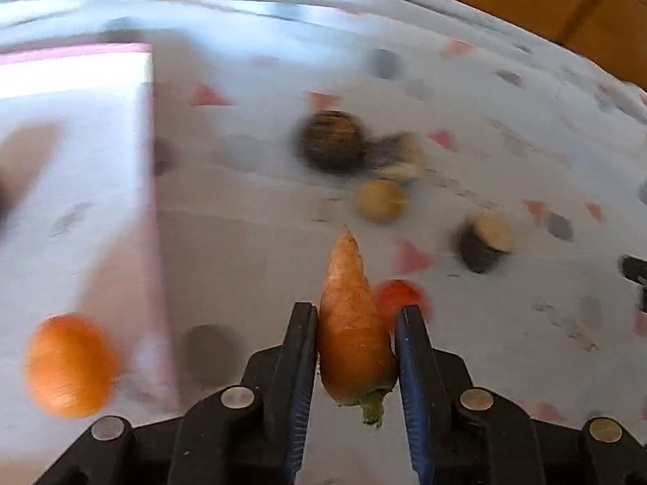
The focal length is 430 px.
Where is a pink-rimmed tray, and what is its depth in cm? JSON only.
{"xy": [61, 122], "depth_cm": 21.9}
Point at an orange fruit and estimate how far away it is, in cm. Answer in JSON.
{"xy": [69, 361], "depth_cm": 12.5}
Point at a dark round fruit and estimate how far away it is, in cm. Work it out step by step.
Location: (331, 138)
Edges: (299, 142), (365, 142)
Apparent span = 365 − 299 = 66 px
Physical span ≈ 4.3 cm
Depth = focal length × physical span / apparent span = 430 × 4.3 / 66 = 28.0 cm
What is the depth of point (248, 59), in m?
0.32
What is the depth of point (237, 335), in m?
0.19
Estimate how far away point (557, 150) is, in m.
0.40
